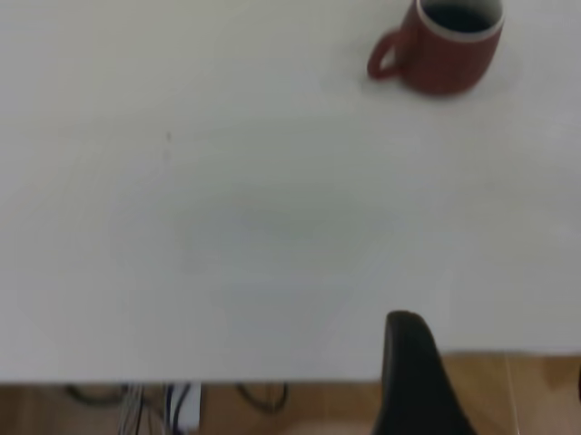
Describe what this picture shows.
A dark red mug sits near the far side of a plain white table, with a brown floor and some cables visible below the near edge and a dark gripper part at the bottom.

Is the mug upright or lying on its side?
Upright

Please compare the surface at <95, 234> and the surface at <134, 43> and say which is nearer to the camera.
The surface at <95, 234>.

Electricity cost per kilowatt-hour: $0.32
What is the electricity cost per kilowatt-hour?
The electricity cost is $0.32 per kilowatt-hour.

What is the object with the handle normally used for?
It is normally used for drinking hot drinks such as coffee or tea.

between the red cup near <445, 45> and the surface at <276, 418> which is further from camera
The surface at <276, 418>.

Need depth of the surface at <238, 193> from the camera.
0.505 m.

